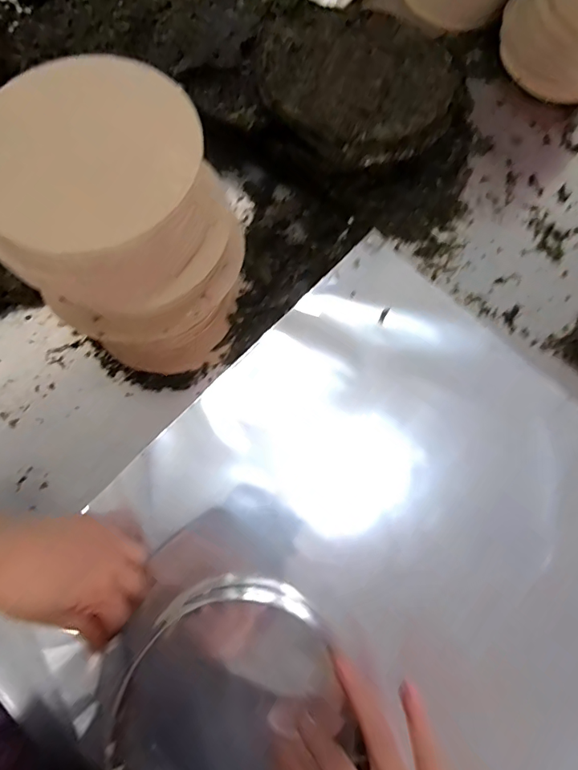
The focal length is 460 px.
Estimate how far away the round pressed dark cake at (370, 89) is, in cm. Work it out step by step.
Edge pixels: (255, 81), (461, 81)
Physical size ≈ 20.9 cm
Apparent size = 461 − 255 = 206 px
Distance from the camera = focal length × physical size ÷ apparent size = 460 × 20.9 ÷ 206 = 46.7 cm
